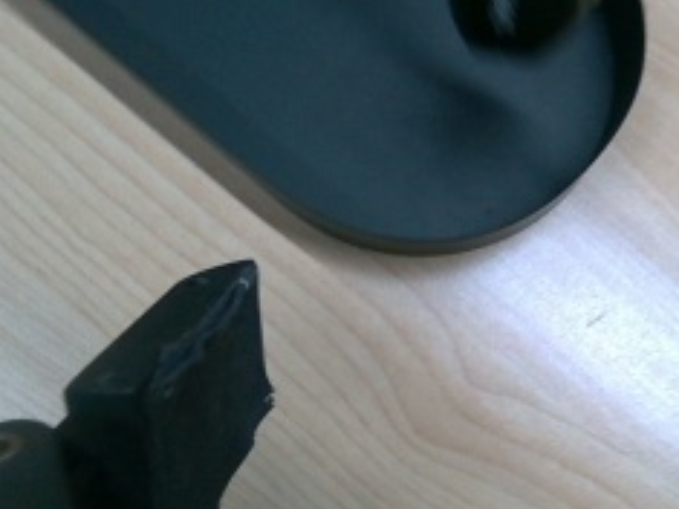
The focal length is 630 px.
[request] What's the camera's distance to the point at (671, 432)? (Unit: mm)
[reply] approx. 204 mm
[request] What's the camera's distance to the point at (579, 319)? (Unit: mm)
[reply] approx. 215 mm
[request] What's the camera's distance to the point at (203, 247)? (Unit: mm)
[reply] approx. 235 mm
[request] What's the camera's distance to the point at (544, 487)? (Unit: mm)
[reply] approx. 206 mm
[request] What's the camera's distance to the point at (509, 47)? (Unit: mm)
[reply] approx. 187 mm
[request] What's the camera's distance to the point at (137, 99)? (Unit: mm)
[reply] approx. 249 mm
